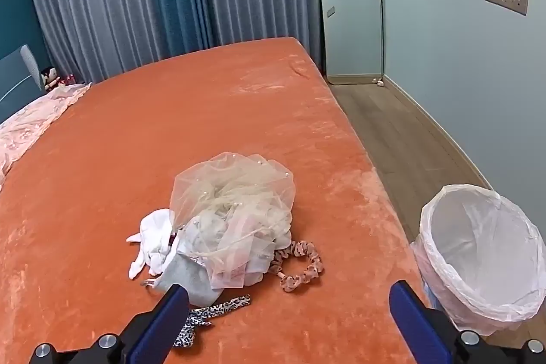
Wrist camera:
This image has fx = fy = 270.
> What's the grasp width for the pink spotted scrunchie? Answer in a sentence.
The pink spotted scrunchie is roughly 0.06 m across.
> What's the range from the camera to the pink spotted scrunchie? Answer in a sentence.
Looking through the camera, the pink spotted scrunchie is about 0.36 m away.
